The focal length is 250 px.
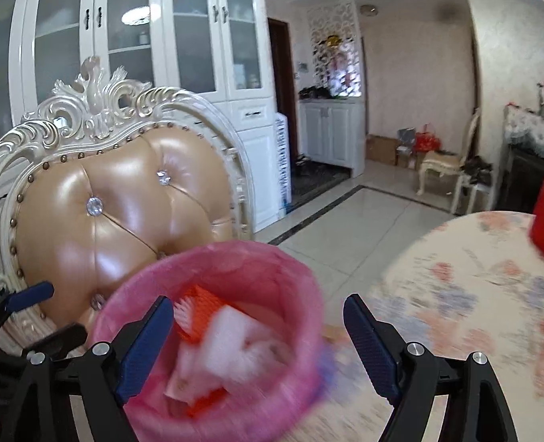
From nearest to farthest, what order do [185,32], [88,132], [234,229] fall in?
[88,132] < [234,229] < [185,32]

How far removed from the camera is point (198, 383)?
9.60 inches

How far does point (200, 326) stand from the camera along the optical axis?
0.29 m

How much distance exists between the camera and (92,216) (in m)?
0.26

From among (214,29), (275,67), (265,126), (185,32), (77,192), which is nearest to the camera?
(77,192)

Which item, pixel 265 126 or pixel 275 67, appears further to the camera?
pixel 275 67

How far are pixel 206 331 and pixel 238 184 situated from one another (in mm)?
326

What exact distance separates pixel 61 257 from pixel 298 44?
11.748ft

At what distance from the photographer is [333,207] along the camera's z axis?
7.544 ft

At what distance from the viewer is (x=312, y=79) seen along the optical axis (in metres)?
3.09

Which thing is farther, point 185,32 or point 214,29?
point 214,29

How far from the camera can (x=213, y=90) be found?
1.31 m

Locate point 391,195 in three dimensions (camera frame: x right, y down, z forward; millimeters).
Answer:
(1326, -297, 2497)

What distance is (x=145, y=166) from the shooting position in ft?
1.07

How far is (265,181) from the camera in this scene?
6.152 ft

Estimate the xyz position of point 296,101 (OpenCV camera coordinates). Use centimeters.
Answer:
(34.3, -159.2, 301.5)

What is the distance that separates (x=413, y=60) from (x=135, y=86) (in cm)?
405.2

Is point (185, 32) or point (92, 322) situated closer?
point (92, 322)

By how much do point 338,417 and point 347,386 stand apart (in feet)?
0.11

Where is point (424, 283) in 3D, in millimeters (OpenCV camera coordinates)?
(215, 83, 290)

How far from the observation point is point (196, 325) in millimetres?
288

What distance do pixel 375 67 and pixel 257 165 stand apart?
124.16 inches

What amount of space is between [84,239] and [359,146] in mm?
3242
